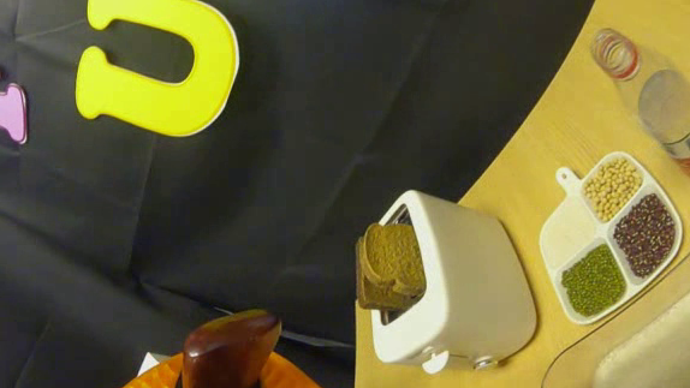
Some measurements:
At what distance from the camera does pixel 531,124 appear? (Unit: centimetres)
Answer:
~55.2 centimeters
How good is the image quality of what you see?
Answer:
The picture is somewhat soft and grainy, but the main objects are still clear.
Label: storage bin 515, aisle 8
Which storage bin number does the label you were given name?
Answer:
Bin 515
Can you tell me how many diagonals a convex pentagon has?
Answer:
A convex pentagon has five diagonals.
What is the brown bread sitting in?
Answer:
In the white toaster
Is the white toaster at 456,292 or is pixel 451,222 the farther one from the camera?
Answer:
Pixel 451,222
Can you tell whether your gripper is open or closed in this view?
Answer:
No, my gripper's jaws can't be made out clearly enough to tell whether they are open or closed.
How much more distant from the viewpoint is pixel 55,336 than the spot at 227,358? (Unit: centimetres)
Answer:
~73.1 centimeters
